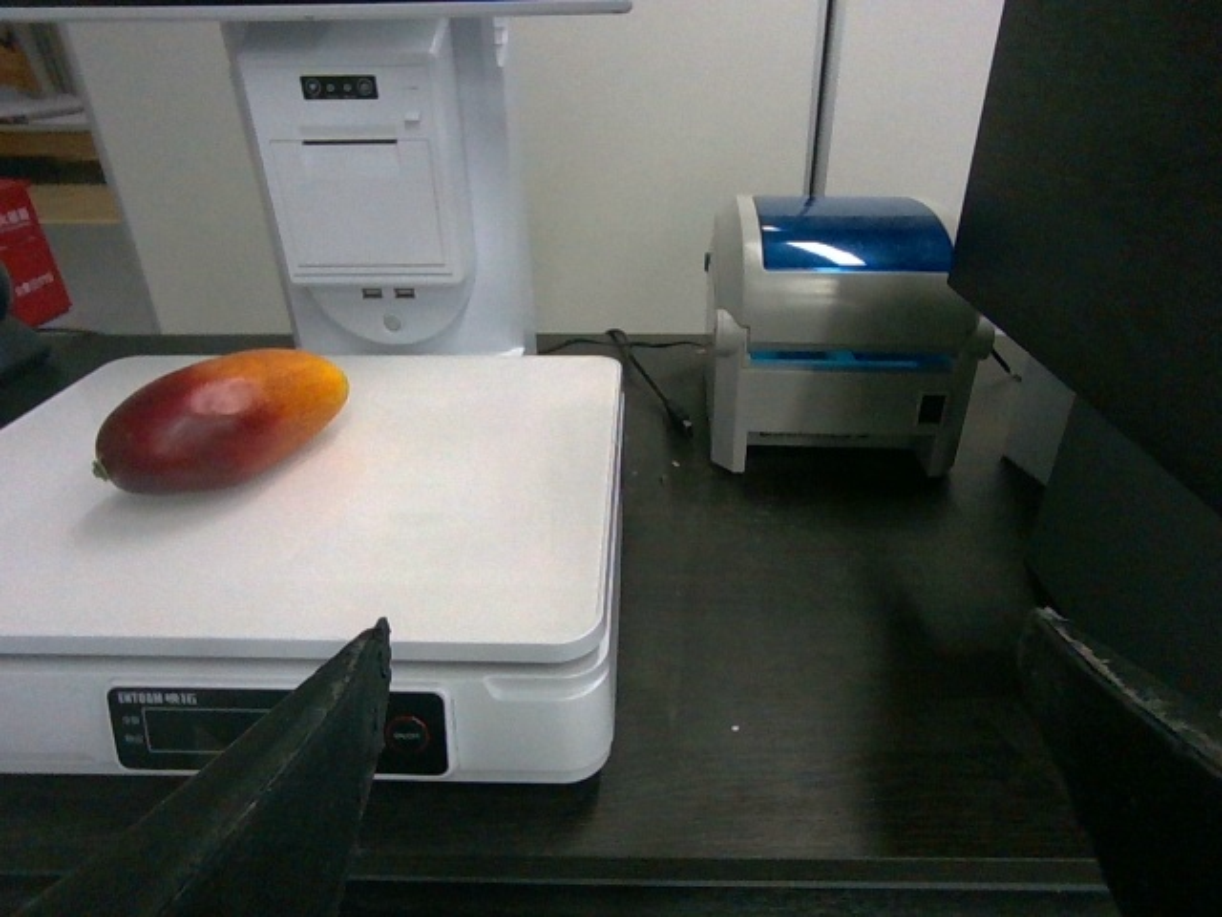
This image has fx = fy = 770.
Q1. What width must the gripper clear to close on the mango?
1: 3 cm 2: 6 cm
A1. 2

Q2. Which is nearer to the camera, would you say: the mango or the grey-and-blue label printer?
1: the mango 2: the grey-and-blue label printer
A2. 1

